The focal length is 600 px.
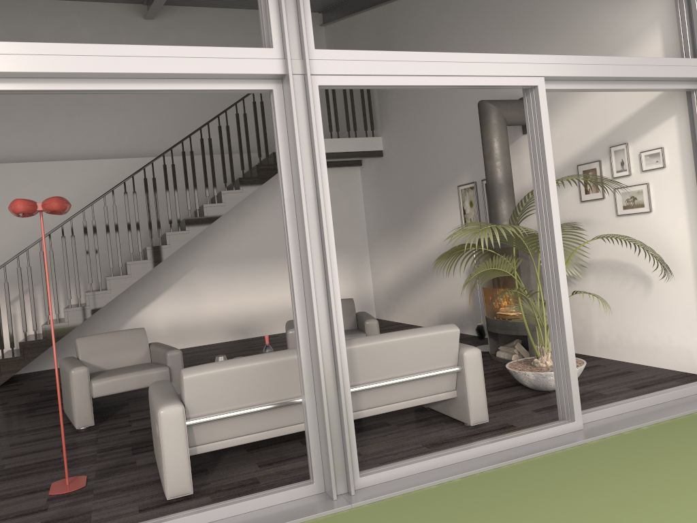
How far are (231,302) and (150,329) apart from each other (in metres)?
1.29

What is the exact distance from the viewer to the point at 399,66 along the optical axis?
3383 millimetres

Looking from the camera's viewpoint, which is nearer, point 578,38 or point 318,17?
point 578,38

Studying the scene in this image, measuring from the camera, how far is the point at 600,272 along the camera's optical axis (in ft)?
18.4

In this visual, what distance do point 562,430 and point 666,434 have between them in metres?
0.58

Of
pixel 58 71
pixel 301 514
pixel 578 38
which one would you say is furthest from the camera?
pixel 578 38

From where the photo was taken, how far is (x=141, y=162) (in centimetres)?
929

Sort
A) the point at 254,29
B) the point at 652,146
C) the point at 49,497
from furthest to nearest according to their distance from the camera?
the point at 254,29 > the point at 652,146 > the point at 49,497

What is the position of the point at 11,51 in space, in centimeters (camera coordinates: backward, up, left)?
(-268, 83, 150)

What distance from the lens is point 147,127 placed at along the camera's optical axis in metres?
10.3

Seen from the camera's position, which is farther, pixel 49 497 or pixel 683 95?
pixel 683 95

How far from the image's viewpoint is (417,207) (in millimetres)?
8798

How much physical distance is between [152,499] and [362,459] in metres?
1.23

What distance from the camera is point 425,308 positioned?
29.1 feet

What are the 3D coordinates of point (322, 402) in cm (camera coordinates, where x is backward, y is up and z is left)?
(-308, -84, 13)

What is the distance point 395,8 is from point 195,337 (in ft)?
19.2

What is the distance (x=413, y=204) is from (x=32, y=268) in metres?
5.59

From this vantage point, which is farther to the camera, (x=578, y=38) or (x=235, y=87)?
(x=578, y=38)

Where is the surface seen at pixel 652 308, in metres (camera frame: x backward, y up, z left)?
(-5.12, -0.60, -2.58)

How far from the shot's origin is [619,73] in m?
3.98

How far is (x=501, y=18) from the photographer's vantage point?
661cm

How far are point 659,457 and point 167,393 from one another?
2.76 metres

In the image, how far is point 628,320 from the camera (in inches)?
211
